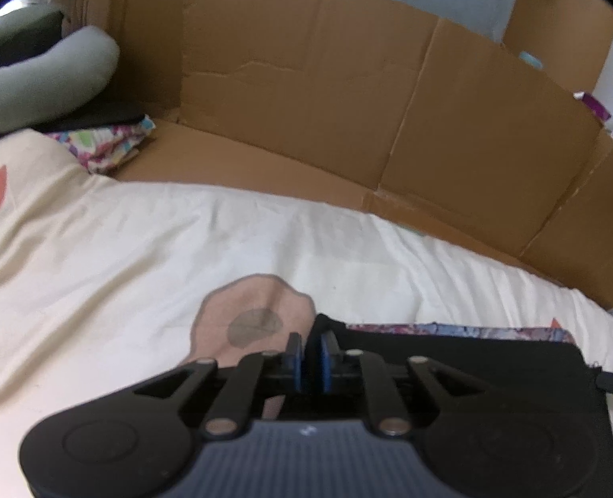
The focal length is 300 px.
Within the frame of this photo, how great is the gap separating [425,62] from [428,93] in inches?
1.31

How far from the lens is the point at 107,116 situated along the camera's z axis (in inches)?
9.87

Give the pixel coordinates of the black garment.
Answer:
[463,360]

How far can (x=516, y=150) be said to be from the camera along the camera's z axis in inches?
9.33

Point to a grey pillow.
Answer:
(44, 80)

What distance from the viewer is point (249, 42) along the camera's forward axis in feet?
0.899

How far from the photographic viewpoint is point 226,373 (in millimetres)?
85

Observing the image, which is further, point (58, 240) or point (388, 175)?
point (388, 175)

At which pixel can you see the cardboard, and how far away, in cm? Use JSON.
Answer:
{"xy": [311, 108], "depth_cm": 30.4}

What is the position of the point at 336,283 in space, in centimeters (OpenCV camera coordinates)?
(2.1, 2.3, 20.3)

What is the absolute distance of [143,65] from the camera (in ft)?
1.030

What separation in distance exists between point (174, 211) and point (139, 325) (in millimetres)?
96

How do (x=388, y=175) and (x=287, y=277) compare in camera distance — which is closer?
(x=287, y=277)

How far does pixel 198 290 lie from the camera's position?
0.175 meters

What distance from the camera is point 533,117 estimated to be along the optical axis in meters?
0.208

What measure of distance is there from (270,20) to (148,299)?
0.975ft

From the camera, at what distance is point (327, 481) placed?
41mm

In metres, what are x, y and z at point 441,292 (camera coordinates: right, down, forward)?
(0.107, 0.033, 0.219)

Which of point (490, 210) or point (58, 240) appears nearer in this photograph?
point (58, 240)

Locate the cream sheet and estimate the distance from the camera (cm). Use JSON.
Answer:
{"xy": [111, 268], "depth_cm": 16.9}

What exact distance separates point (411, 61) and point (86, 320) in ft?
1.110
